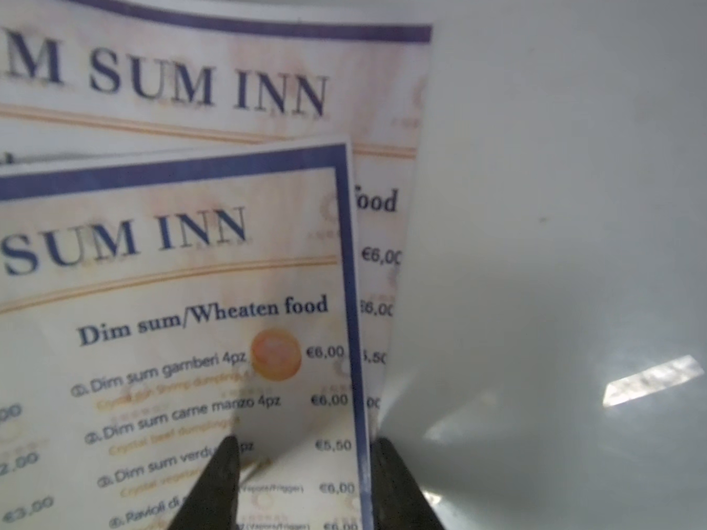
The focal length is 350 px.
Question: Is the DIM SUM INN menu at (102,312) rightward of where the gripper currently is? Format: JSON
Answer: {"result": false}

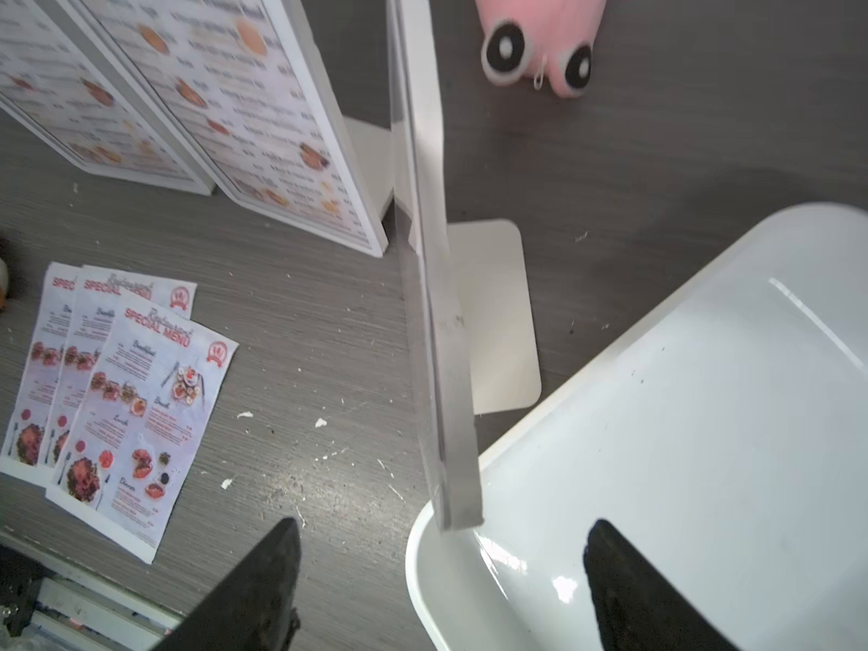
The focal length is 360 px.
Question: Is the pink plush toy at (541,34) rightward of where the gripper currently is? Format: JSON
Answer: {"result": true}

